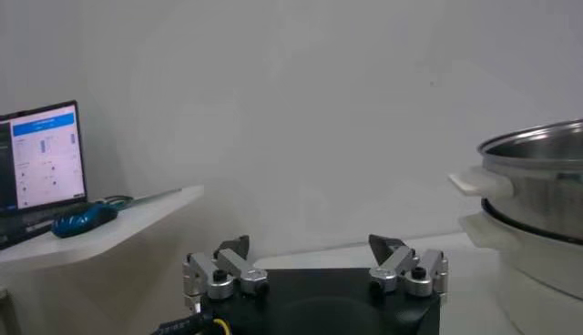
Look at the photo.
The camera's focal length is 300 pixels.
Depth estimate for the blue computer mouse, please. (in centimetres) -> 40.6
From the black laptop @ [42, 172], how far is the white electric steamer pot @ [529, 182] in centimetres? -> 90.7
